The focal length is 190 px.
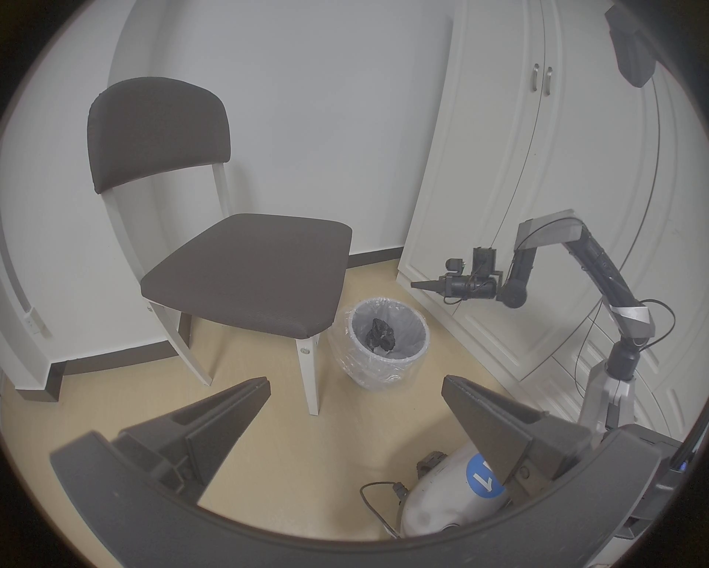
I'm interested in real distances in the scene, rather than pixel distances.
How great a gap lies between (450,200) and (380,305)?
51.3cm

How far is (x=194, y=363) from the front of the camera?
1.368ft

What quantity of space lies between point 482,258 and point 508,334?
16.42 inches

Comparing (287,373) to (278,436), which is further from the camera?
(287,373)

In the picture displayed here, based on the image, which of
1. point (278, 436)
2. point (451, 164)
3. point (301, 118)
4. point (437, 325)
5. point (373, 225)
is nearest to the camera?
point (278, 436)

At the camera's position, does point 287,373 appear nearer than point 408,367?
No

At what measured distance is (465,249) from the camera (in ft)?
2.223

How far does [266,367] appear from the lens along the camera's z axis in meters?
0.590

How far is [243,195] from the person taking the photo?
63.0cm

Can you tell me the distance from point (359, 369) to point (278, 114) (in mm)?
863

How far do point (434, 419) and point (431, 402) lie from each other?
0.201ft

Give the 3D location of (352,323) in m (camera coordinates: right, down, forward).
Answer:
(-0.004, 0.102, 0.503)

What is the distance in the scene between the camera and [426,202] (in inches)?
30.74

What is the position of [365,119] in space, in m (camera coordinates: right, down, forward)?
(0.047, -0.711, 0.662)

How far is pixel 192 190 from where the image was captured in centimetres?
50.7

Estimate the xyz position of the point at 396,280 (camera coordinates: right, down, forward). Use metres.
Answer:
(0.250, -0.026, 1.106)

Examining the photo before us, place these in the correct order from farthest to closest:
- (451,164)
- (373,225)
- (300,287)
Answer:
(373,225) > (451,164) > (300,287)

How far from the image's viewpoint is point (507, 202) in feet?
1.615

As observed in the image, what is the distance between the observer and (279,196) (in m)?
0.709

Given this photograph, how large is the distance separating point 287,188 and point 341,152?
0.920ft

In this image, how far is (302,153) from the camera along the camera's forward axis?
2.120 ft

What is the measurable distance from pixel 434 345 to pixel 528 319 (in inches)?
15.49
